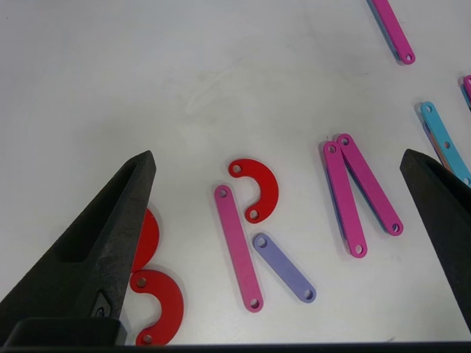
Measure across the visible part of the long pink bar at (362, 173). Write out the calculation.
Physical size ≈ 12.9 cm
Endpoints: (340, 135), (398, 234)
Apparent size = √((398 − 340)² + (234 − 135)²) = 115 px
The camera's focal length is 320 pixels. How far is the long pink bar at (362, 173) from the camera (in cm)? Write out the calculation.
Distance from the camera = focal length × physical size ÷ apparent size = 320 × 12.9 ÷ 115 = 35.9 cm
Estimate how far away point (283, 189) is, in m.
0.344
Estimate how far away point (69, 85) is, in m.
0.315
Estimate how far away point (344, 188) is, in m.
0.348
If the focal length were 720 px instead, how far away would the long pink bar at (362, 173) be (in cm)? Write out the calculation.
Distance from the camera = focal length × physical size ÷ apparent size = 720 × 12.9 ÷ 115 = 80.8 cm
